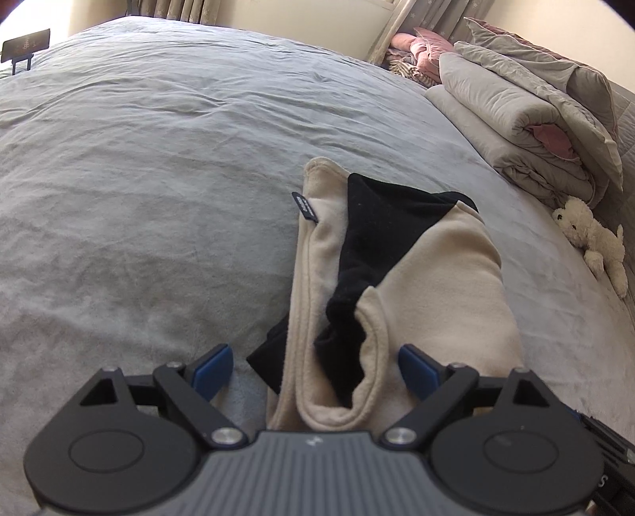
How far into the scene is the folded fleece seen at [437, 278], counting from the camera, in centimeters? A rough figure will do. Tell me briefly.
About 19 cm.
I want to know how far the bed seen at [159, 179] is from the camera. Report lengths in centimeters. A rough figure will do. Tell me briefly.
Roughly 22 cm.
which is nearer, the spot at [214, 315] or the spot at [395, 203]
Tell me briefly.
That's the spot at [214, 315].
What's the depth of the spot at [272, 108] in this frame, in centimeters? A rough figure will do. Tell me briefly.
Approximately 38 cm.
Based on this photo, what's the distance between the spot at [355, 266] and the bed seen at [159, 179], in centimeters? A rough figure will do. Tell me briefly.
They're about 18 cm apart.
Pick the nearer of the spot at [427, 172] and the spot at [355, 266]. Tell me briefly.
That would be the spot at [355, 266].
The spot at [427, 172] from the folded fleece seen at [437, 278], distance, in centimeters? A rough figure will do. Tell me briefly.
Around 28 cm, point to point.
